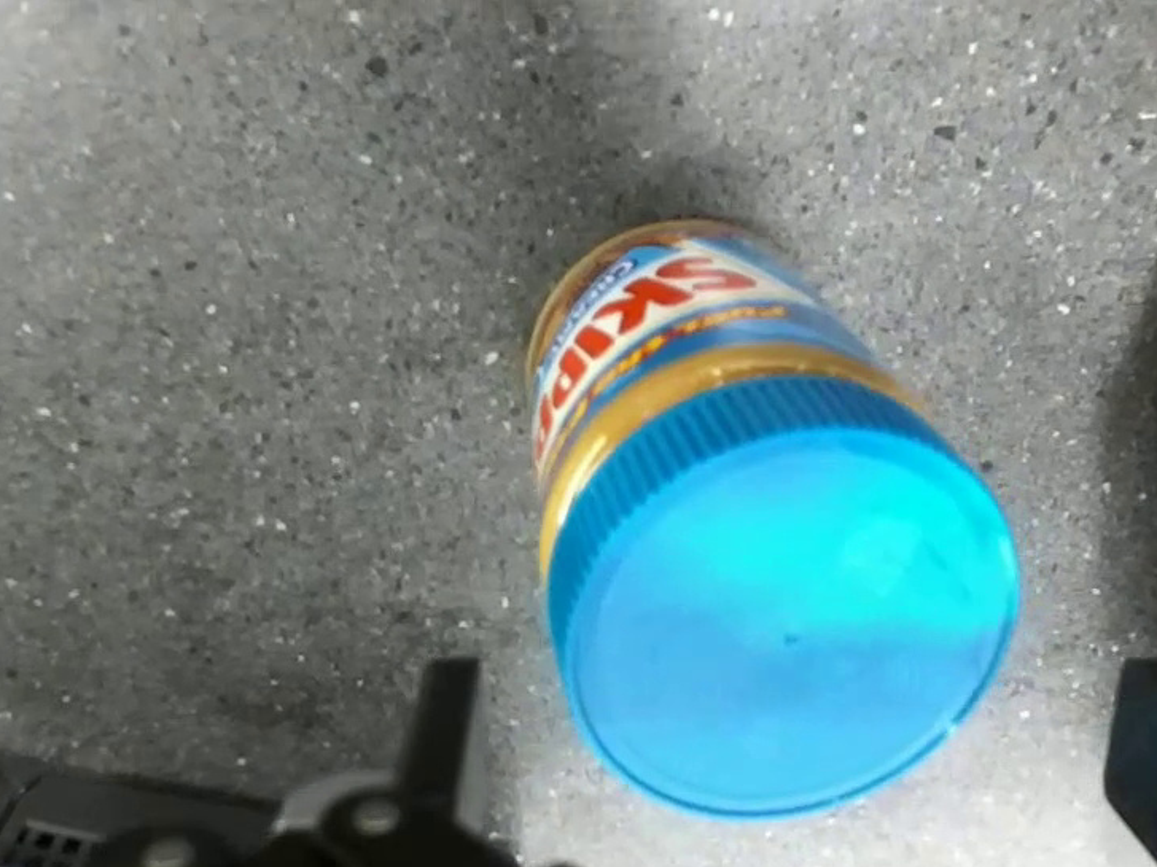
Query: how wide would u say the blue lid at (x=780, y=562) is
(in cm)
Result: Looks like 6.8 cm.
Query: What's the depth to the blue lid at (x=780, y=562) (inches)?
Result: The camera is 6.6 in from the blue lid at (x=780, y=562).
